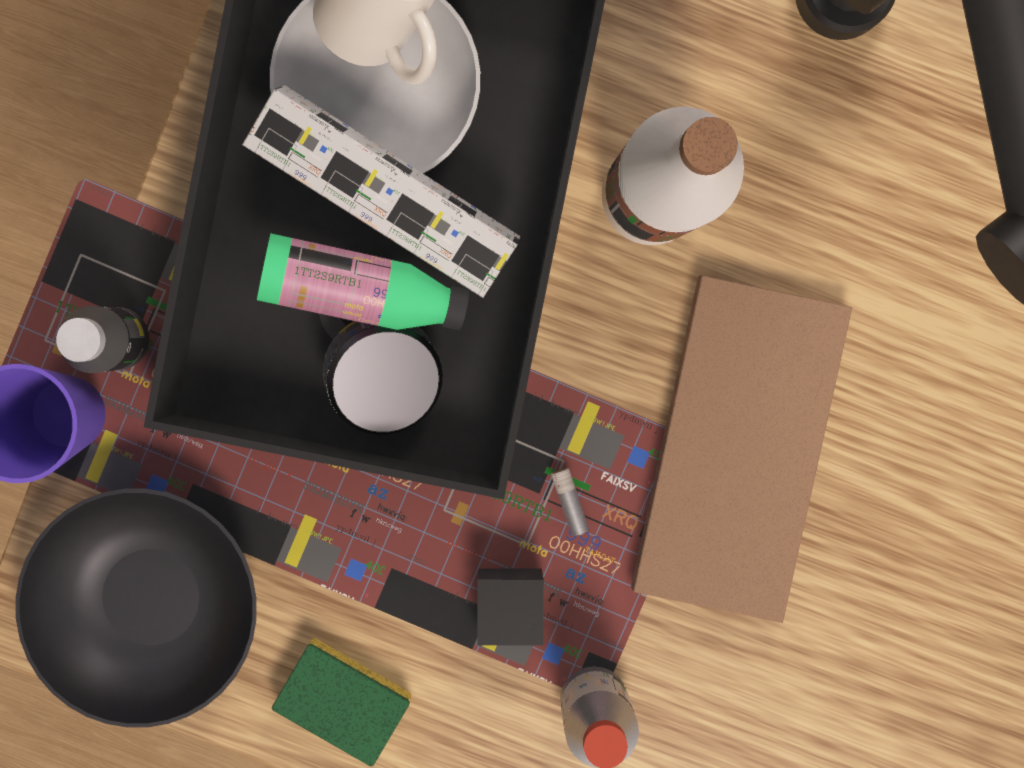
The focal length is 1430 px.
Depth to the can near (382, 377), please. 103.2 centimeters
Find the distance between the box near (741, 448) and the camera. 106.6 centimeters
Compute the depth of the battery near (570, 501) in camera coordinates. 107.5 centimeters
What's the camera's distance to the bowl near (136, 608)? 108.6 centimeters
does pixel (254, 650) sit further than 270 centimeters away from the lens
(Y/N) N
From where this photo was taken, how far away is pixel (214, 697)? 104.5 centimeters
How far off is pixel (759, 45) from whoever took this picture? 107.6 centimeters
